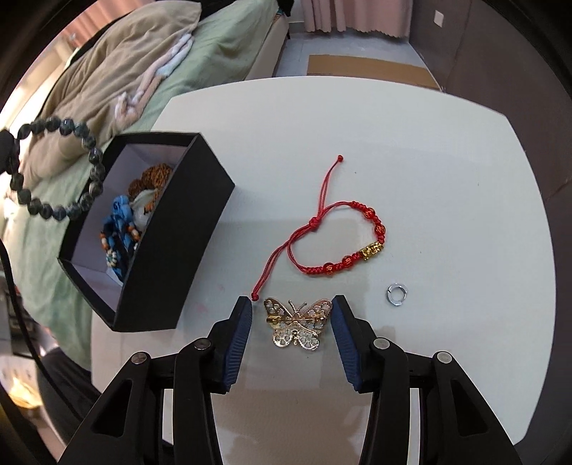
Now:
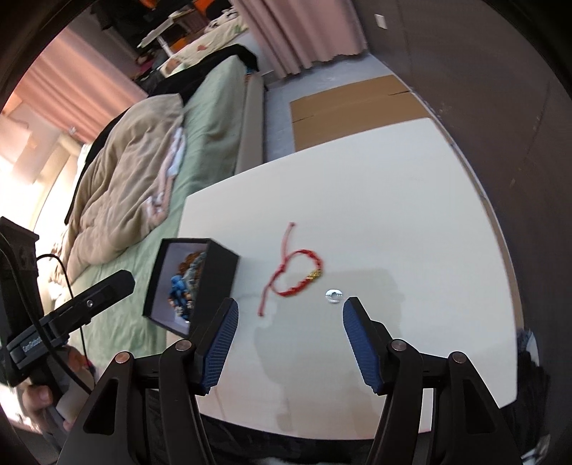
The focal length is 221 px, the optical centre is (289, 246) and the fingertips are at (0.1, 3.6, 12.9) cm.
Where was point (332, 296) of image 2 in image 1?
[395, 294]
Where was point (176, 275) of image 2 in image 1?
[122, 195]
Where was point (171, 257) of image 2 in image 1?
[123, 165]
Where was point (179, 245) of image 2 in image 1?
[140, 150]
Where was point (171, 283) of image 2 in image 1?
[112, 207]
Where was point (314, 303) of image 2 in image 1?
[362, 298]
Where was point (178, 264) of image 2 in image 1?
[130, 181]
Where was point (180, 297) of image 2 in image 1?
[120, 234]
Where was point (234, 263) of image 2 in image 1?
[227, 190]
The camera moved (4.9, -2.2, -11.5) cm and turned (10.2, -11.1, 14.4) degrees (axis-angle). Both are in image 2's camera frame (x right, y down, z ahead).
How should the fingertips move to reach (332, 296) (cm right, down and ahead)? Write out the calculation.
Same point in image 1: (395, 294)
Lens distortion: noticeable, but triangulation still works here
Corrected for the turn = (395, 294) rotated by (-10.2, 11.1, -14.4) degrees = (477, 307)
Shift in x = 477 - 332 = 145 px
Pixels from centre = 477 - 289 = 188 px
Depth = (focal length * move right - pixels from centre * move ahead) / shift = (221 * 4.9 - 188 * (-11.5)) / 145 = (1082.9 - (-2162)) / 145 = 3244.9 / 145 = 22.4 cm
Right of the camera ~ 4.5 cm
Down from the camera ~ 5.2 cm
Offset = (right, down, depth) - fingertips = (4.5, 5.2, 22.4) - (0.1, 3.6, 12.9) = (4.4, 1.6, 9.5) cm
Would closing now pinch that exact spot? no
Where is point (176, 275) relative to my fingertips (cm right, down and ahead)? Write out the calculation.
Same point in image 1: (122, 195)
Lens distortion: too large to triangulate
Depth by eye ~ 29.5 cm
Right of the camera ~ -16.7 cm
Down from the camera ~ 4.3 cm
Offset = (right, down, depth) - fingertips = (-16.7, 4.3, 29.5) - (0.1, 3.6, 12.9) = (-16.8, 0.7, 16.6) cm
Would closing now pinch that exact spot? no
